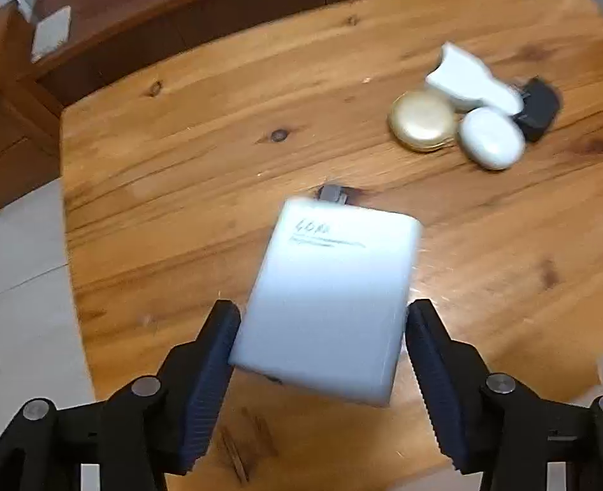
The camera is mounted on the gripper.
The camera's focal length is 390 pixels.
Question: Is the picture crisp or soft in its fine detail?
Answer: It is somewhat soft and blurry, so fine details are hard to make out.

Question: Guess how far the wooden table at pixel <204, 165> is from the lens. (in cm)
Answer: 31.0cm

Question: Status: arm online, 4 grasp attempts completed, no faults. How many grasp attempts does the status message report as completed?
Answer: 4 grasp attempts

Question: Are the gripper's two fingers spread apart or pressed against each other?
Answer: Spread apart

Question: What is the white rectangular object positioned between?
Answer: The two gripper fingers

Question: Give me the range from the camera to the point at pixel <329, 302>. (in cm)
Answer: 10.8cm

